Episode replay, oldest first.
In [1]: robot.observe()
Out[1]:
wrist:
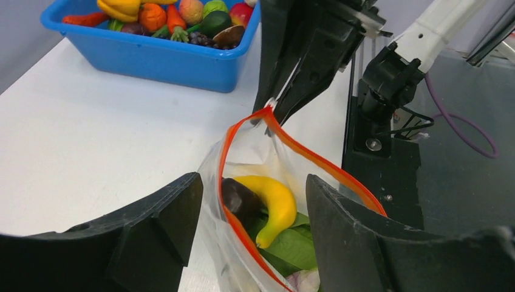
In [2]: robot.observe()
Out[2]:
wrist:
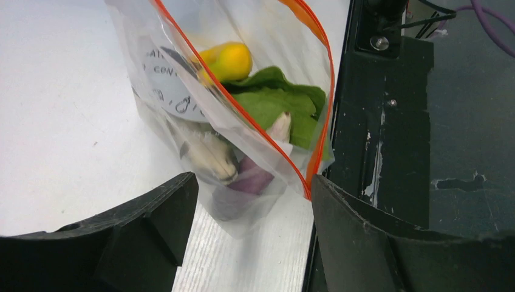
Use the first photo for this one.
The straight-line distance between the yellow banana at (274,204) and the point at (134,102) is 40.6 centimeters.
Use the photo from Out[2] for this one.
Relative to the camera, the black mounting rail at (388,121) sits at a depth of 37.5 centimeters.
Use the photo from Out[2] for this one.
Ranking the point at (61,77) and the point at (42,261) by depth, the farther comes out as the point at (61,77).
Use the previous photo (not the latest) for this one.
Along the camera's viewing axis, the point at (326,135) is 51.8 centimeters out.
